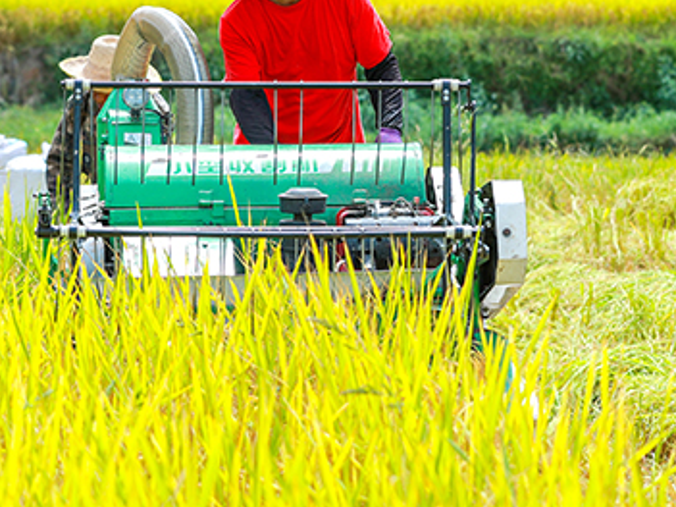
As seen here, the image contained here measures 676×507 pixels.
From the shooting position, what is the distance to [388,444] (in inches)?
134

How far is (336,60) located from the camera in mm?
7288

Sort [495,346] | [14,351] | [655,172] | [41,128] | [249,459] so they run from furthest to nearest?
[41,128] > [655,172] > [495,346] > [14,351] > [249,459]

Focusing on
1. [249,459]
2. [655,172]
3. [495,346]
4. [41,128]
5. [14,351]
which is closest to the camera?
[249,459]

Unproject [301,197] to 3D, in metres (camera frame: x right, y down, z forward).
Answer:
(-0.10, -0.15, 5.64)

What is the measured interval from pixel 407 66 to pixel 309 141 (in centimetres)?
1172

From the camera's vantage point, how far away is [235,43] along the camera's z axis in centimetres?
714

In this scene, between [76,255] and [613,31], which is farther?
[613,31]

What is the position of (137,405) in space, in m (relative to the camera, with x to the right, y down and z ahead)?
(-0.37, 0.28, 4.03)

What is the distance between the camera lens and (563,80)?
775 inches

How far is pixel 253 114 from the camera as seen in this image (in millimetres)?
6891

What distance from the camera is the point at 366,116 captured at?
18.1m

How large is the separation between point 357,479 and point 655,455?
2.14 m

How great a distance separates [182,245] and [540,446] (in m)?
2.83

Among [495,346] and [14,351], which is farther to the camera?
[495,346]

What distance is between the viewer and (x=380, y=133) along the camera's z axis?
6593 mm

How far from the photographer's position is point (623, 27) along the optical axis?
2007 centimetres

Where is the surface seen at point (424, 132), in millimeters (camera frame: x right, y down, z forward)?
(728, -1019, 18106)

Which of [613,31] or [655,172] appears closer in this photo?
[655,172]

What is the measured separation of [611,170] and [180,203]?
7575mm

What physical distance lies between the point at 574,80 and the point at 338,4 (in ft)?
41.8

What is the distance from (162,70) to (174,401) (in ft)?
53.9

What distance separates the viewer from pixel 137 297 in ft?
15.2
